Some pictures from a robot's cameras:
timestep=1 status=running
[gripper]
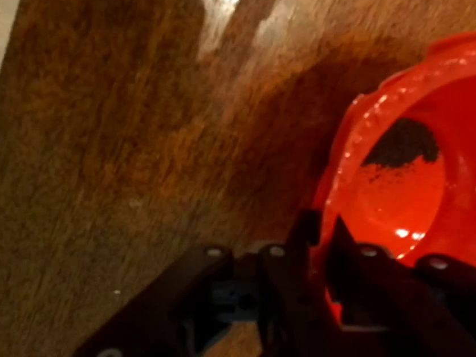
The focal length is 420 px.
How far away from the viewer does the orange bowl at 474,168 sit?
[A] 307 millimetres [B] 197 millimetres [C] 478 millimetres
B

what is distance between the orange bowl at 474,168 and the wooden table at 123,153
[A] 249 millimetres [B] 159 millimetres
B

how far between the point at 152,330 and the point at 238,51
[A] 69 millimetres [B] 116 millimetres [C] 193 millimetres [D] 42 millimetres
B

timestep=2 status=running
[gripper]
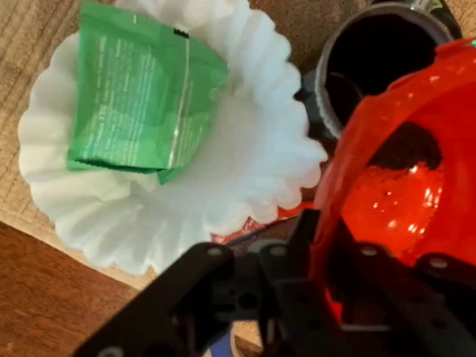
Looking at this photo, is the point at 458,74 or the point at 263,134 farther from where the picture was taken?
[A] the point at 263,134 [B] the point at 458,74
A

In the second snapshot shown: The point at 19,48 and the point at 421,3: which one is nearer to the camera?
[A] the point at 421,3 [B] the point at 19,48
A

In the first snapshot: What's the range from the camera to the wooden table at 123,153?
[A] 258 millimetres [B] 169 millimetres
B

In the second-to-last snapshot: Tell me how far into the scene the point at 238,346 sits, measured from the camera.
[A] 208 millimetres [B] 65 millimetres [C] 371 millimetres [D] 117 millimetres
D

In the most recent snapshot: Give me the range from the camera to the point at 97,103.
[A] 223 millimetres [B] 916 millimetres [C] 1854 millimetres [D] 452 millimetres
A

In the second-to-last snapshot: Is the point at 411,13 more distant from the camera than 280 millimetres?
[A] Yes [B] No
B

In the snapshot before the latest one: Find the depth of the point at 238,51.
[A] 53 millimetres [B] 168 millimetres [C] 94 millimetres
B

